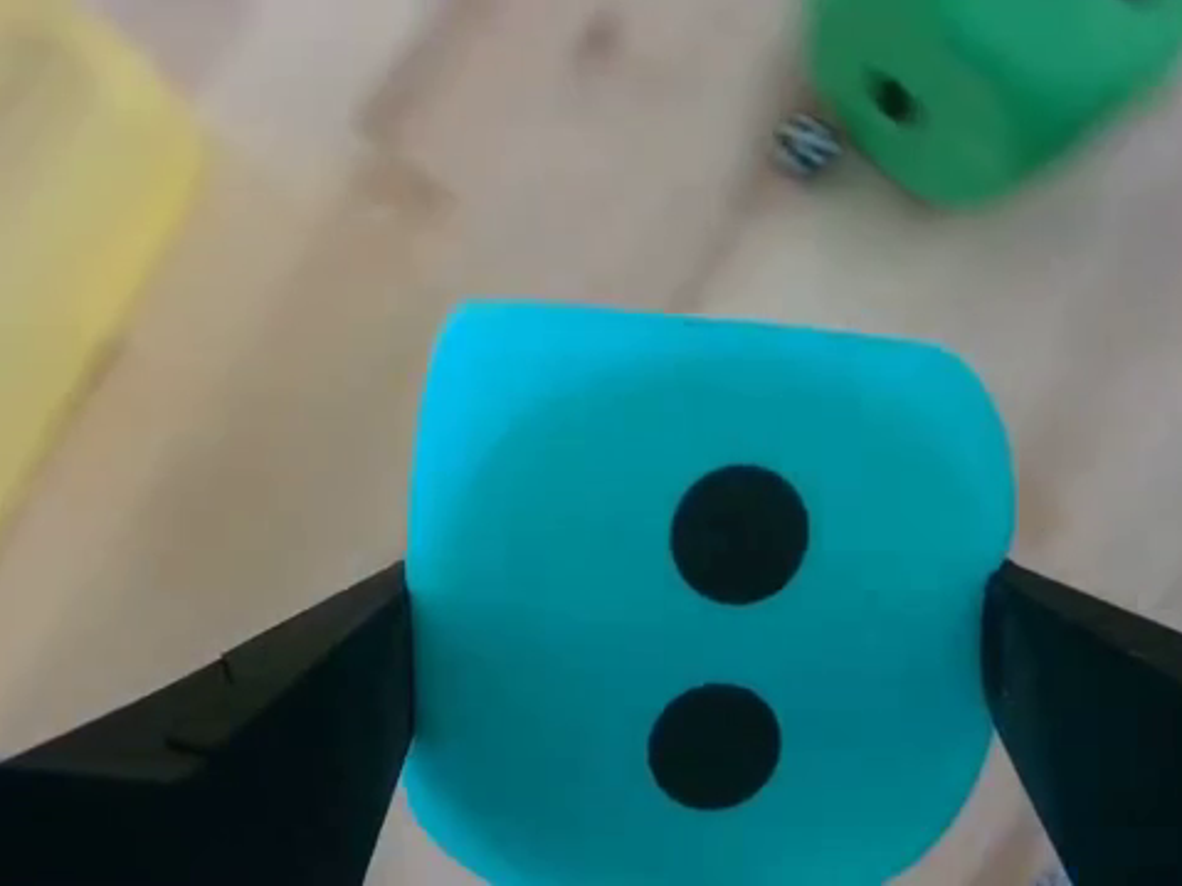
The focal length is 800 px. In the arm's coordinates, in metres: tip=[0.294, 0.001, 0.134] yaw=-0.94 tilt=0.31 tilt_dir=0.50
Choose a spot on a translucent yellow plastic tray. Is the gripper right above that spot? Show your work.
Translucent yellow plastic tray: at (18, 146)
Spot straight below the gripper: (705, 588)
Offset right in the image ~ -0.194 m
Offset up in the image ~ 0.108 m
Image right, in the arm's axes = (cos(yaw), sin(yaw)) = (cos(-0.94), sin(-0.94)) = (0.590, -0.808)
Image up, in the arm's axes = (-sin(yaw), cos(yaw)) = (0.808, 0.590)
Move = offset right * image right + offset up * image up = -0.194 * (0.590, -0.808) + 0.108 * (0.808, 0.590) = (-0.027, 0.220) m
New position = tip + move = (0.294, 0.001) + (-0.027, 0.220) = (0.267, 0.221) m
Distance to move = sqrt((-0.027)**2 + 0.220**2) = 0.222 m
Lined up (within 0.02 m)? 0.222 >= 0.02, so no
